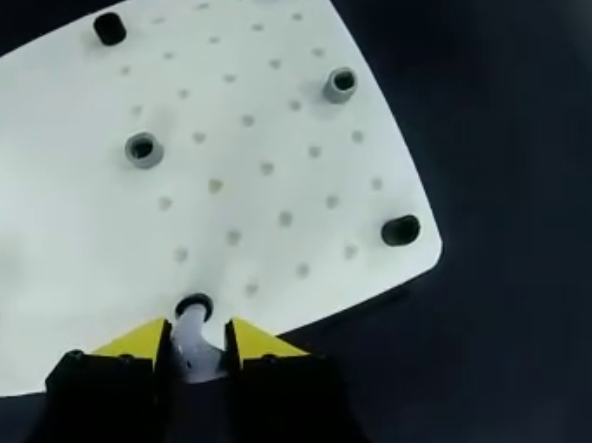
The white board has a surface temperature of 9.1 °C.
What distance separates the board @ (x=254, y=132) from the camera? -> 13.8 centimeters
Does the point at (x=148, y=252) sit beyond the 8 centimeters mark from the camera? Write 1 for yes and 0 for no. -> 1
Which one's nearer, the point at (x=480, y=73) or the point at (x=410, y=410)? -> the point at (x=410, y=410)
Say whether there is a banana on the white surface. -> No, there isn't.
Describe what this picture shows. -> A gripper with black and yellow fingers is over a white board with small grey dots, dark holes and grey cylindrical pegs, against a dark background.
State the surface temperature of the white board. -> 9.1 °C
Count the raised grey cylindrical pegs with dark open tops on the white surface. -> There are two raised grey cylindrical pegs.
